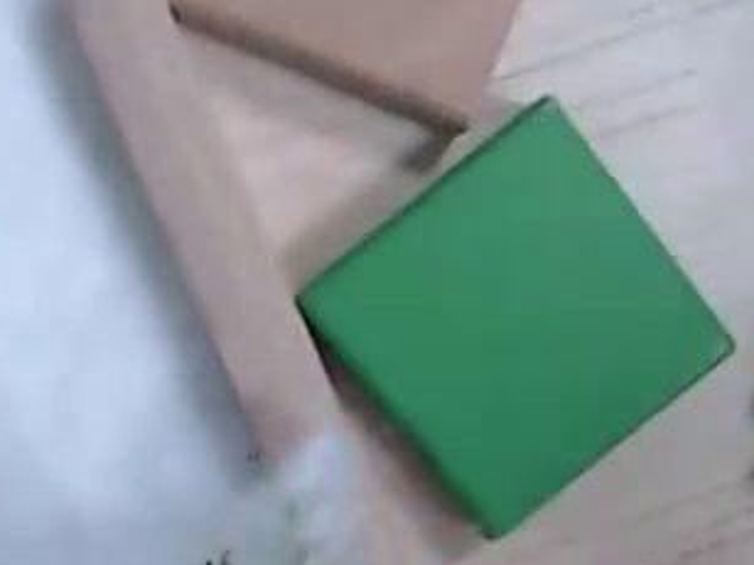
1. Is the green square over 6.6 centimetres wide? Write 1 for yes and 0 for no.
0
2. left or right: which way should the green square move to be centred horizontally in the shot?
left
